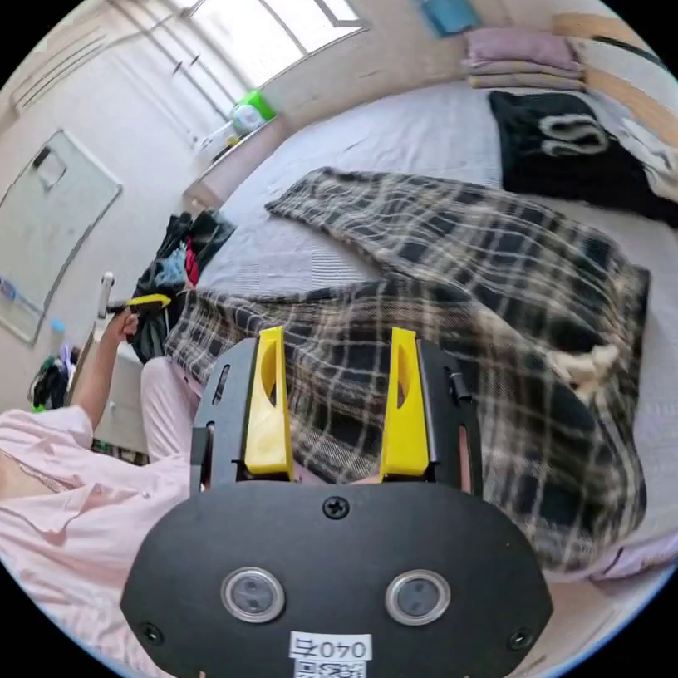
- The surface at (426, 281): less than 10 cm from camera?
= No.
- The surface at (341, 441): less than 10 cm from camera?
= No.
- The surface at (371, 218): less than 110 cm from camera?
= Yes.
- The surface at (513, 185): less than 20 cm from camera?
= No.
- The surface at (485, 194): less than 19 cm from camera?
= No.
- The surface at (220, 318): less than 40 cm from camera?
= No.
